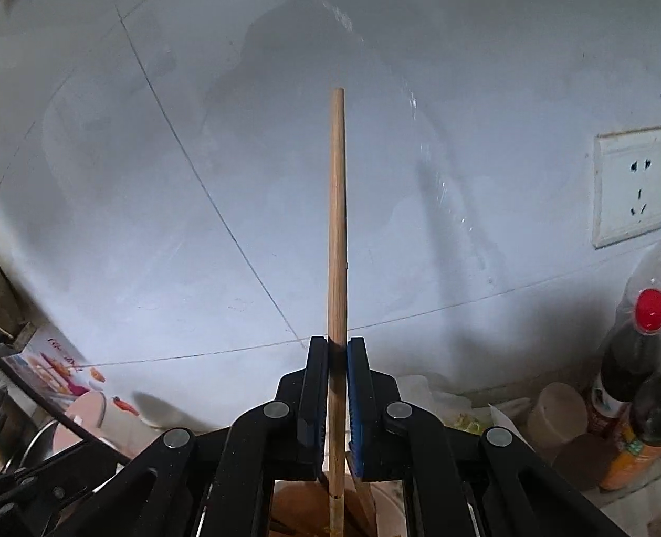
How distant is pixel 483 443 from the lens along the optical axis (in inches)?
2.44

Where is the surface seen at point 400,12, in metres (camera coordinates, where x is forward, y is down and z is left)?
(0.136, -0.144, -0.039)

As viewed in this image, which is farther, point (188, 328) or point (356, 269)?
point (188, 328)

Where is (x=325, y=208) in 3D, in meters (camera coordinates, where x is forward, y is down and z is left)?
(0.215, -0.040, 0.004)

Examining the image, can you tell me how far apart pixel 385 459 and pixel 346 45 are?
0.193 metres

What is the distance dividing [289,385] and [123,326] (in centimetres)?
33.6

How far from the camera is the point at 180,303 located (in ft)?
0.943

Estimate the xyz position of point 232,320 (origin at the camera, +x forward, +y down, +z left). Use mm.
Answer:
(290, 49, 91)

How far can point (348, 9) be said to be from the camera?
139mm

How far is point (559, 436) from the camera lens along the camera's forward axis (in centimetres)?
22.7

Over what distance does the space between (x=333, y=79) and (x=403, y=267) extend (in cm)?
14.0

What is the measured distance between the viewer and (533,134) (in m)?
0.164

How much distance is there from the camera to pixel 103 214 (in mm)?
240

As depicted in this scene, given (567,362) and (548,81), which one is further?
(567,362)

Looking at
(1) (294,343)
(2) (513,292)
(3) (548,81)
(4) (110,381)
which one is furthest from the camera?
(4) (110,381)

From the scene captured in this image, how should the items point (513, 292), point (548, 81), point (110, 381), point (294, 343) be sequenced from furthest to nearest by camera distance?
point (110, 381)
point (294, 343)
point (513, 292)
point (548, 81)

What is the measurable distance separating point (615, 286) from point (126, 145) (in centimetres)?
44.2

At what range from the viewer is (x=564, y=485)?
0.044 metres

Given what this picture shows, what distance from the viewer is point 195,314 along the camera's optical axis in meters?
0.294

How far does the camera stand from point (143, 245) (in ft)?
0.833

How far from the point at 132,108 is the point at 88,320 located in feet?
0.995

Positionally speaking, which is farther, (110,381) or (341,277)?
(110,381)

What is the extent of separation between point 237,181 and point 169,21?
0.420 feet
